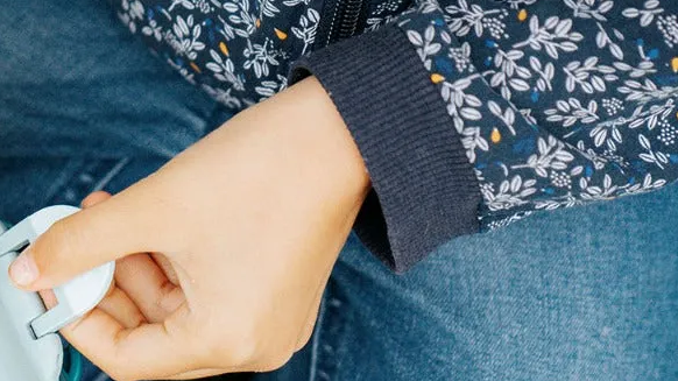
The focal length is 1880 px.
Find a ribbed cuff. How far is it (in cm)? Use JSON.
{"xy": [396, 143], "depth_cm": 53.0}
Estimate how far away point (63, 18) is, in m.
0.636
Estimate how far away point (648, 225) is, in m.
0.610
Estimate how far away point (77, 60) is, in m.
0.633
